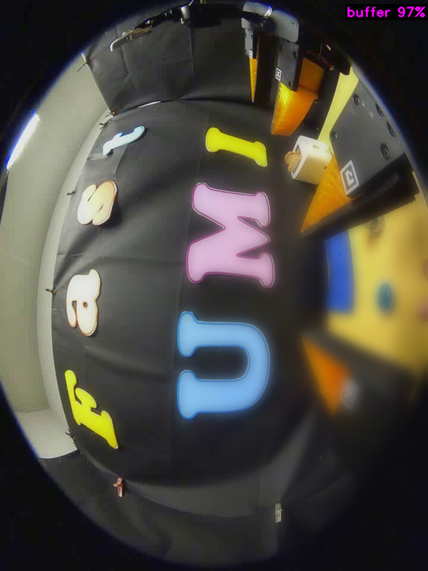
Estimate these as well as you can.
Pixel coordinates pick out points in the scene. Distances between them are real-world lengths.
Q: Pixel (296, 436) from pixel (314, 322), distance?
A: ~0.481 meters
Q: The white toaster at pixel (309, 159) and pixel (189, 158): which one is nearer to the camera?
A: The white toaster at pixel (309, 159)
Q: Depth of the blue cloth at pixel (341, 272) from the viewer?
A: ~0.551 meters
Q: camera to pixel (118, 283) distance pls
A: ~0.573 meters
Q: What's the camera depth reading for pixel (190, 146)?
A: ~0.616 meters
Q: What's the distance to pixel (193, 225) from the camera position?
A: ~0.588 meters
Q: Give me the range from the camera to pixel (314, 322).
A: ~0.604 meters
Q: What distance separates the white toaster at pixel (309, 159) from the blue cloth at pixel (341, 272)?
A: ~0.443 meters
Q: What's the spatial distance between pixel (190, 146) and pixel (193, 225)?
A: ~0.380 meters
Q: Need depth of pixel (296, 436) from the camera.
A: ~0.502 meters
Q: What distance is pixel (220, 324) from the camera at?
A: ~0.549 meters
